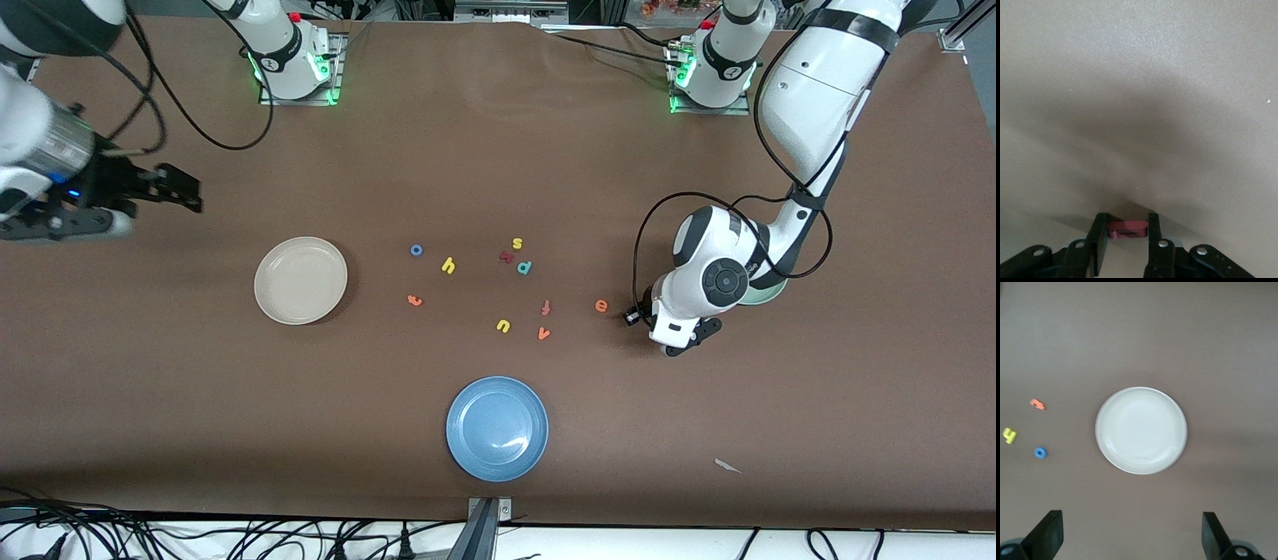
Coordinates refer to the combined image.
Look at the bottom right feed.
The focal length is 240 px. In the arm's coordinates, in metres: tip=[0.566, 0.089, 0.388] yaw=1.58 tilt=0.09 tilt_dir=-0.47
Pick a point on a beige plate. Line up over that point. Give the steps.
Beige plate: pixel (1141, 429)
Spot straight below the gripper: (1150, 424)
Gap right in the image ≈ -0.022 m
Gap up in the image ≈ -0.012 m
Image right, in the arm's axes = (cos(yaw), sin(yaw)) = (cos(1.58), sin(1.58)) = (-0.009, 1.000)
Image up, in the arm's axes = (-sin(yaw), cos(yaw)) = (-1.000, -0.009)
Move = gap right × image right + gap up × image up = -0.022 × (-0.009, 1.000) + (-0.012) × (-1.000, -0.009) = (0.012, -0.022) m
Target = tip + move = (0.566, 0.089) + (0.012, -0.022) = (0.578, 0.067) m
Distance to move = √(0.012² + (-0.022)²) = 0.025 m
Lined up already (within 0.02 m)? 0.025 ≥ 0.02, so no
